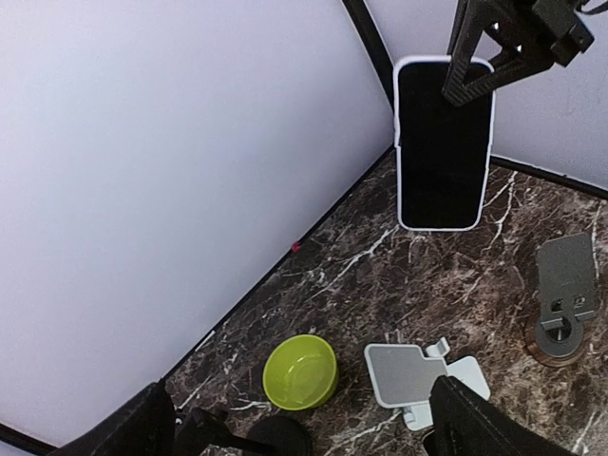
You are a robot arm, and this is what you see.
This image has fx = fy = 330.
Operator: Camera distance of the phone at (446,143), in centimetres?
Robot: 22 cm.
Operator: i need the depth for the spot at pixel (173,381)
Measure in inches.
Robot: 23 in.
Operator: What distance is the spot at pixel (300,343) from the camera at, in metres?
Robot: 0.46 m.
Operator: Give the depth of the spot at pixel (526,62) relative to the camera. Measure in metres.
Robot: 0.15 m.
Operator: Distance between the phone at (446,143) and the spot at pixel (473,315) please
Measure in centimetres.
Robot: 28 cm.
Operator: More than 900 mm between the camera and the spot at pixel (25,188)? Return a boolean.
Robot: False
